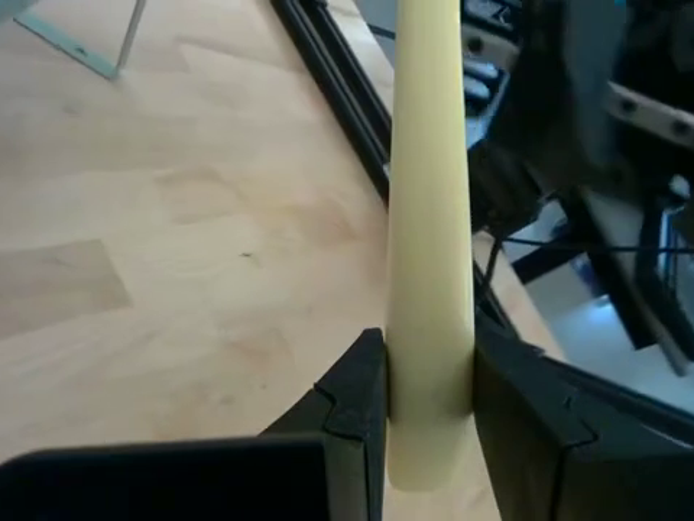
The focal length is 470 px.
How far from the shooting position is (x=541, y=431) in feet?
0.211

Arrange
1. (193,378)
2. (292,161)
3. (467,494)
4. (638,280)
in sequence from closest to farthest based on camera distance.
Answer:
(193,378)
(467,494)
(292,161)
(638,280)

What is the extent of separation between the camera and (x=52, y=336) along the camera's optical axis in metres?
0.264

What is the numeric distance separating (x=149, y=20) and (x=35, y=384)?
12.77 inches

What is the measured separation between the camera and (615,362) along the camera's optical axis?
255.7cm

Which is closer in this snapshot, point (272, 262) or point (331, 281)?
point (272, 262)

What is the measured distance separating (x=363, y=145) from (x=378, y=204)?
0.232 feet

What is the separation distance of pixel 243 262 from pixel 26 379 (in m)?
0.153

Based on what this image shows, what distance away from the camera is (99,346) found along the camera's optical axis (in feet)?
0.902

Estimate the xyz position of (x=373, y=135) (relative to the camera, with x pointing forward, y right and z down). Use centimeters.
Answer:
(53.7, 3.2, -14.3)

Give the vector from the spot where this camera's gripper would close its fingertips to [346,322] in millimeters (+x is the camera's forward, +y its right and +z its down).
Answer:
(288, -19, 32)

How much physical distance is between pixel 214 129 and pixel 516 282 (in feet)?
1.358

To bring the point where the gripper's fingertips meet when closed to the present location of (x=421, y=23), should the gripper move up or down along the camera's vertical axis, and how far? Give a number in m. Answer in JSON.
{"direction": "up", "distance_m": 0.078}

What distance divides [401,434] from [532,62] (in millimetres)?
136

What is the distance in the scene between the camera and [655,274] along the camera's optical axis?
0.681 metres

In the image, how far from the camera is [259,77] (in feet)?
1.585

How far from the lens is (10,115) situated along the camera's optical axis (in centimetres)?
31.0

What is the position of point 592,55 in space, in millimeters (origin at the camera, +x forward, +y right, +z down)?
(149, 82, -68)

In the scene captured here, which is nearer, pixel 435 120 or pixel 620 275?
pixel 435 120

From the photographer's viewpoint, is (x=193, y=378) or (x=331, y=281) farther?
(x=331, y=281)

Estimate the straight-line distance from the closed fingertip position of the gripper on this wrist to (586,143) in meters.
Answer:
0.101

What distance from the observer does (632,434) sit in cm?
5.7

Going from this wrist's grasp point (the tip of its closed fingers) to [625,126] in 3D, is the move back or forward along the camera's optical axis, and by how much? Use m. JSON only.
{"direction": "forward", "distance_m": 0.060}

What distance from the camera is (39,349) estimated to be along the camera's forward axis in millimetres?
258

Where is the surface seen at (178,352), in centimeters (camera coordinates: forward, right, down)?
(29.9, -10.4, 5.7)

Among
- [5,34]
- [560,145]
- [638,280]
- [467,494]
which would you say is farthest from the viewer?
[638,280]

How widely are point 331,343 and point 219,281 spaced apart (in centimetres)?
10.0
